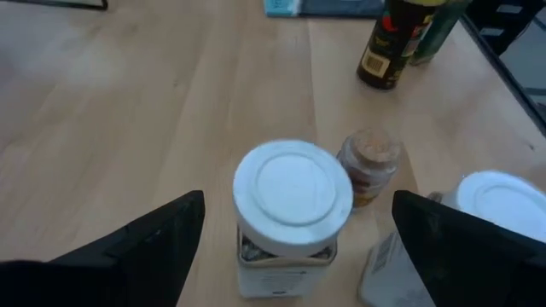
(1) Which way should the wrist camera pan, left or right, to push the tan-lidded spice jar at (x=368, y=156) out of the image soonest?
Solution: left
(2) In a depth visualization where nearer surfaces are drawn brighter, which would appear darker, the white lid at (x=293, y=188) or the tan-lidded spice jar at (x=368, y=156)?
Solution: the tan-lidded spice jar
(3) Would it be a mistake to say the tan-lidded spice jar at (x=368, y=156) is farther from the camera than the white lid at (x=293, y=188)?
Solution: no
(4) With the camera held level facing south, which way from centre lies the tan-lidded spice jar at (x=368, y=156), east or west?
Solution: west
